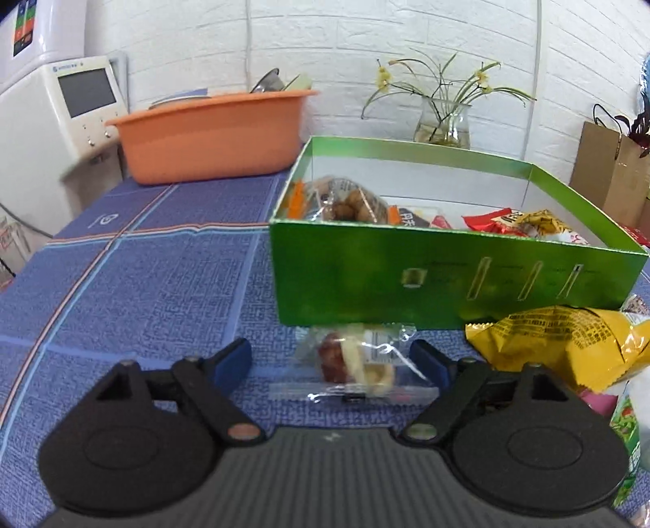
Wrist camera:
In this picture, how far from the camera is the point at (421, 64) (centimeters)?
51
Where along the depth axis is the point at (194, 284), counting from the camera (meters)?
0.21
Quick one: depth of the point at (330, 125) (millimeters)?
593
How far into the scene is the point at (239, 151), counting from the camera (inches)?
15
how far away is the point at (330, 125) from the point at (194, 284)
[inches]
20
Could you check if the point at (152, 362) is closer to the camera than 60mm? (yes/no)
no
